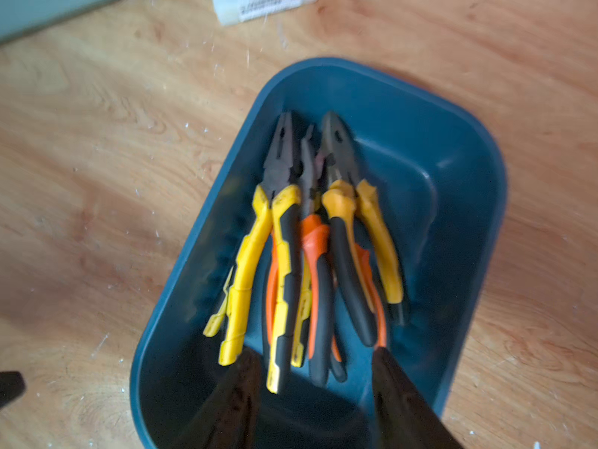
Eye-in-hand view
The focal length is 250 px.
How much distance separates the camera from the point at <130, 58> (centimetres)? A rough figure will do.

25

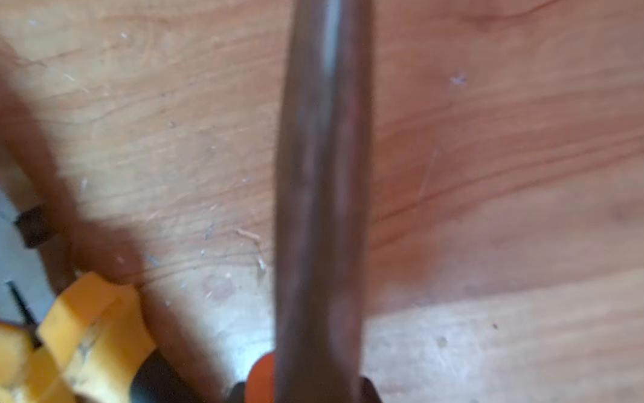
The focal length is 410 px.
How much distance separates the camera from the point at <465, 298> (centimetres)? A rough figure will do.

11

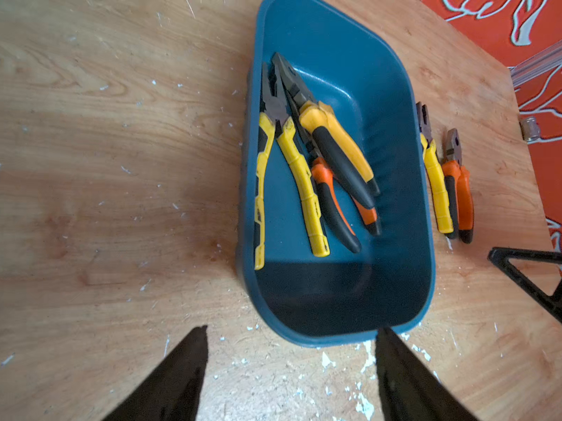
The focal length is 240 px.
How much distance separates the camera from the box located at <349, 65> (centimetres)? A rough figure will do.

24

